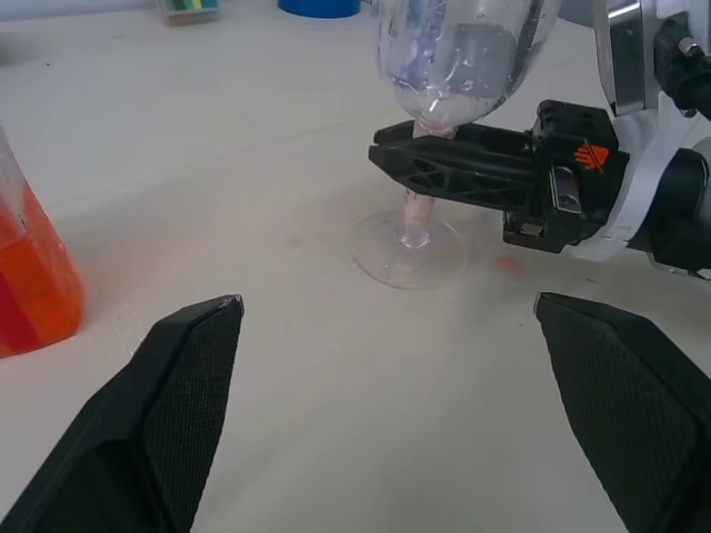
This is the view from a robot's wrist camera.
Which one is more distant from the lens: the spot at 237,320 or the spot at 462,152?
the spot at 462,152
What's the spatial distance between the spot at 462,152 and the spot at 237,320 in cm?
12.8 centimeters
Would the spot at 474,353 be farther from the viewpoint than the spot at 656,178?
yes
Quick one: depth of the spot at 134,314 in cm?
20.9 centimeters
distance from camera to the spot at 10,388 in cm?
17.8 centimeters
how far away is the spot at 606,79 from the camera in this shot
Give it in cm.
16.0 centimeters
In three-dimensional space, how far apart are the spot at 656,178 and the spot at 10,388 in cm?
27.1 centimeters
